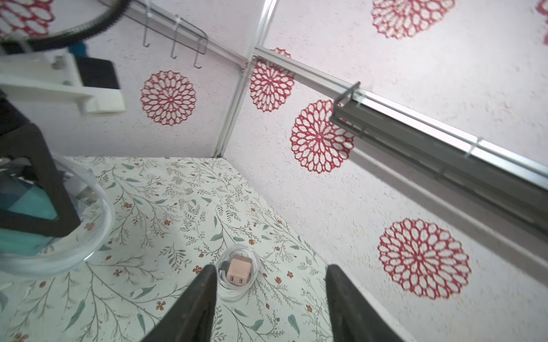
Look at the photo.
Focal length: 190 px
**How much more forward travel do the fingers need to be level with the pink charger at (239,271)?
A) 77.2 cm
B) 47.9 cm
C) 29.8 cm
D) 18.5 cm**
D

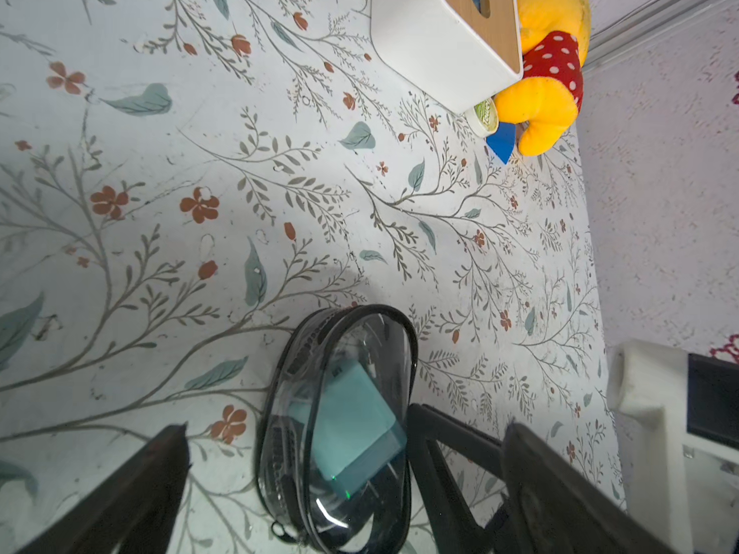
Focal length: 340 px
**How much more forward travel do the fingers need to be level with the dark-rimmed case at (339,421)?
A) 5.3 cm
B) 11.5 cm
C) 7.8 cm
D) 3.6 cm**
D

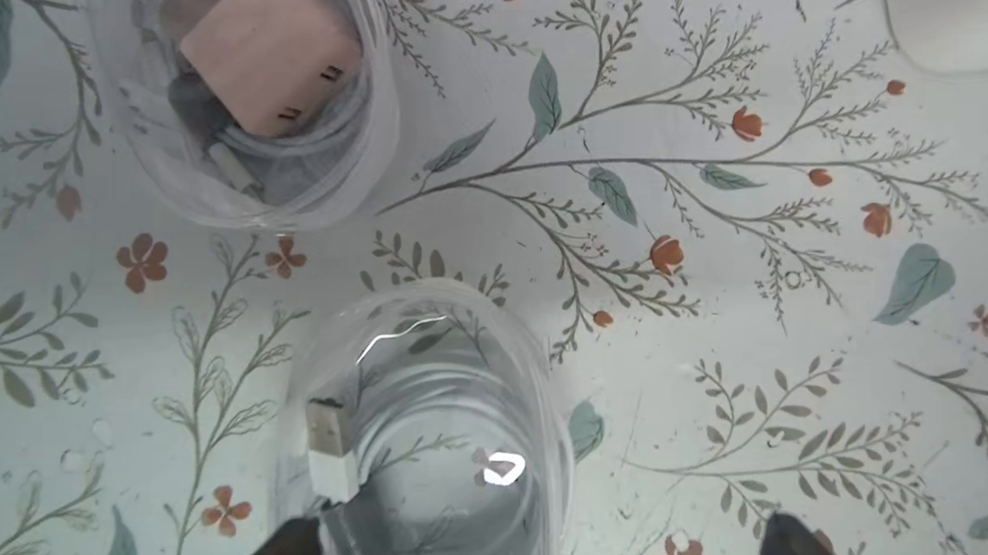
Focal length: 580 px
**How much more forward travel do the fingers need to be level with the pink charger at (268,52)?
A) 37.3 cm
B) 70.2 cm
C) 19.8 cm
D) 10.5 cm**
D

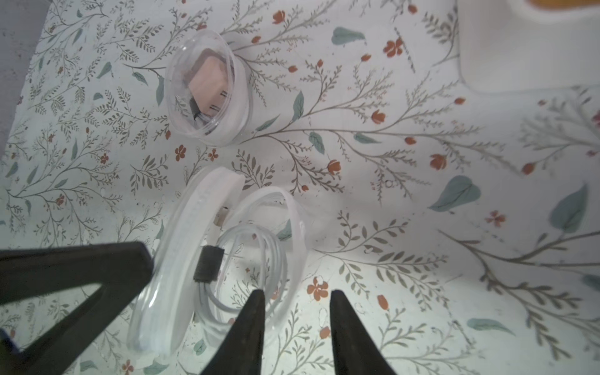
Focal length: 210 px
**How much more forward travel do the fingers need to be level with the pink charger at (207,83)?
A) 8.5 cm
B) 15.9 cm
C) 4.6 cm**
B

